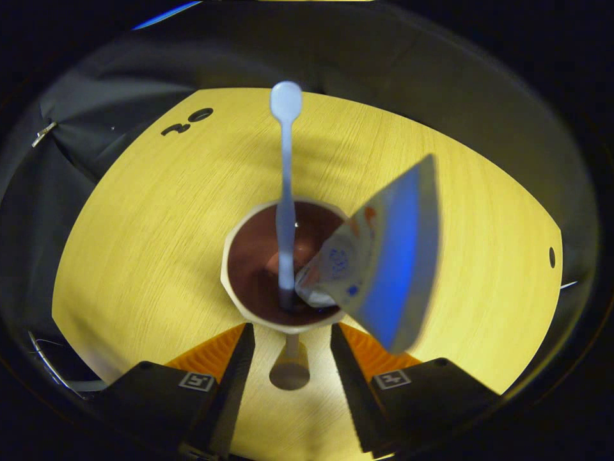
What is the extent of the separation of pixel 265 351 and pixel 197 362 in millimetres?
111

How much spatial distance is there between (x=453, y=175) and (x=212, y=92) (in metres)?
0.529

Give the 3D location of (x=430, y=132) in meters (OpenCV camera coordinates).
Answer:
(0.231, -0.203, 0.285)

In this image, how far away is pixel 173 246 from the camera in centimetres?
20.7

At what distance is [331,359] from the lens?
166mm

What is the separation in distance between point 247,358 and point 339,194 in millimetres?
204

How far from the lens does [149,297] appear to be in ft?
0.597

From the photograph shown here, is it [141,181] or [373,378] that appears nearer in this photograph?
[373,378]

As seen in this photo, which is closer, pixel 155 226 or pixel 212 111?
pixel 155 226

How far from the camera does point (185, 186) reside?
0.239 meters

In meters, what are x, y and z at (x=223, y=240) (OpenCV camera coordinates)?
(-0.091, 0.012, 0.211)

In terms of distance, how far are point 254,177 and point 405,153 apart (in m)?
0.218

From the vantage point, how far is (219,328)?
0.575 ft

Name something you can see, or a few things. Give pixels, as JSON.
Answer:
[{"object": "cup", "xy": [237, 291]}]

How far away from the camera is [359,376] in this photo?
71 mm

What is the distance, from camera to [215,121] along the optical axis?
0.293 meters

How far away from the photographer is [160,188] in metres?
0.239

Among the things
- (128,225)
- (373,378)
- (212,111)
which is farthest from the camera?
(212,111)
